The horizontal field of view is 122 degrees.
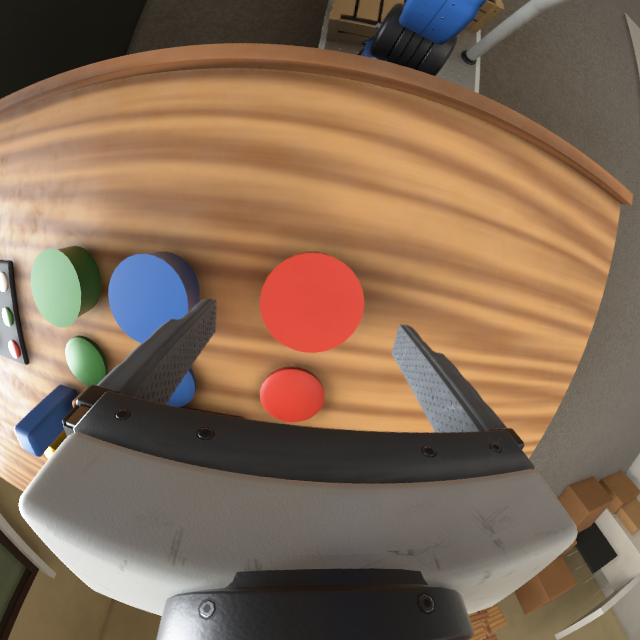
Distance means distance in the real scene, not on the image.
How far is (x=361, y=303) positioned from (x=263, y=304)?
9.2 cm

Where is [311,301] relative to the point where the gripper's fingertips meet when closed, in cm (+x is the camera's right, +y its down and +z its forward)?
(0.1, -2.3, 6.9)

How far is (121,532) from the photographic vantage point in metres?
0.035

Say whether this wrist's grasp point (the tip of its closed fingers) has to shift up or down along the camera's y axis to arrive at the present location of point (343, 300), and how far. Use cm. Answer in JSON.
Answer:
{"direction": "up", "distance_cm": 2.4}

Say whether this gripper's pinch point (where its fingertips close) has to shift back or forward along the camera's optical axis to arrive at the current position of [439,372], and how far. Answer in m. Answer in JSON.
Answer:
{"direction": "back", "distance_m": 0.063}

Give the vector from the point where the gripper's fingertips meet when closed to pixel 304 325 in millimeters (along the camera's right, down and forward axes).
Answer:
(-6, 0, 77)

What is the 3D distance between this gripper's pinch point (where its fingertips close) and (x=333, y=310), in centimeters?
7.7

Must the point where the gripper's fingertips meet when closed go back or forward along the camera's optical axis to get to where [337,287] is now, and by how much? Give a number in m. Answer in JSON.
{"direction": "forward", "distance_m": 0.065}

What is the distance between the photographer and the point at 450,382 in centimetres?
13.5

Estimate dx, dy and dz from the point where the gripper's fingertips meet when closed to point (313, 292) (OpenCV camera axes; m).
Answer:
(0.003, -0.031, 0.066)

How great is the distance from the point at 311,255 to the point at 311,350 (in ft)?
0.305

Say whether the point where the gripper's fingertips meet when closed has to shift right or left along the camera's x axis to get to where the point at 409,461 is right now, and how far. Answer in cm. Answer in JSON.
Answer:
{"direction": "right", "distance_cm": 3.2}

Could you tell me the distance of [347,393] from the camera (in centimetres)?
37.2

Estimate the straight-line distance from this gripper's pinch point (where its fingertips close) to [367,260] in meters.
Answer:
0.142

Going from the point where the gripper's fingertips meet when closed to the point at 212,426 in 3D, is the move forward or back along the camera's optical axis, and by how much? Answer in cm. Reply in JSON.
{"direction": "back", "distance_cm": 13.8}

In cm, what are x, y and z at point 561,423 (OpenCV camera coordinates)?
(174.1, 74.6, 157.7)

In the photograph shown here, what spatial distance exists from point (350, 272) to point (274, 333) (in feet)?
0.303

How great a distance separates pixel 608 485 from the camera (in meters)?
1.937

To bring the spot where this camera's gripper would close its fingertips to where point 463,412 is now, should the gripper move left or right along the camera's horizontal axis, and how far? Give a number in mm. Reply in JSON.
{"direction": "right", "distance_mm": 70}

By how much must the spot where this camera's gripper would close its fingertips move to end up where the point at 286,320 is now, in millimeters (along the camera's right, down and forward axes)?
(-23, -5, 74)
